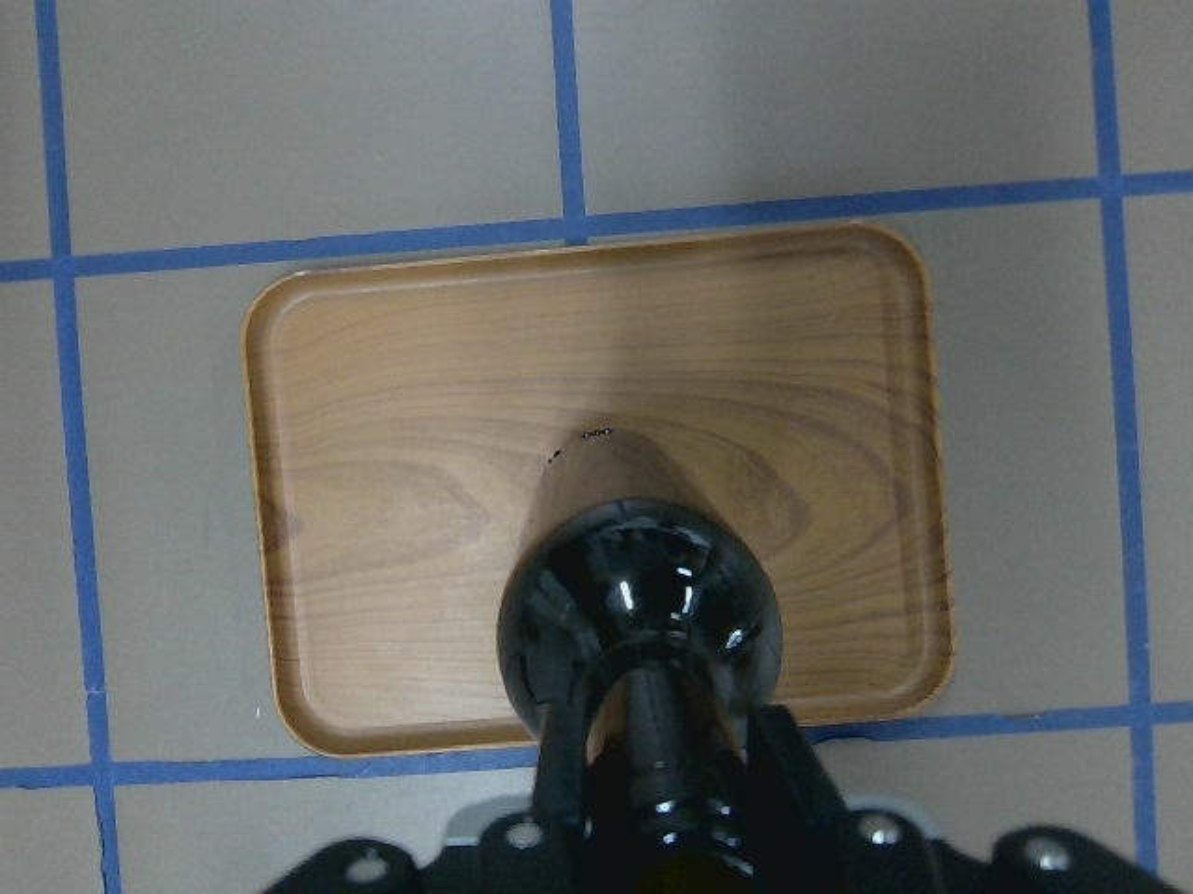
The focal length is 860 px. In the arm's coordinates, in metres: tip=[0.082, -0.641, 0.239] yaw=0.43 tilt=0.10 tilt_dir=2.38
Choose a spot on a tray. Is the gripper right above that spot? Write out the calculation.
Tray: at (416, 390)
Going straight down, the gripper lands at: (668, 759)
Gap right in the picture ≈ -0.107 m
Gap up in the picture ≈ 0.083 m
Picture right, in the arm's axes = (cos(yaw), sin(yaw)) = (cos(0.43), sin(0.43)) = (0.909, 0.417)
Picture up, in the arm's axes = (-sin(yaw), cos(yaw)) = (-0.417, 0.909)
Move = gap right * picture right + gap up * picture up = -0.107 * (0.909, 0.417) + 0.083 * (-0.417, 0.909) = (-0.132, 0.031) m
Goal = tip + move = (0.082, -0.641) + (-0.132, 0.031) = (-0.050, -0.610) m
Length of the move = sqrt((-0.132)^2 + 0.031^2) = 0.136 m
Lined up (within 0.02 m)? 0.136 >= 0.02, so no
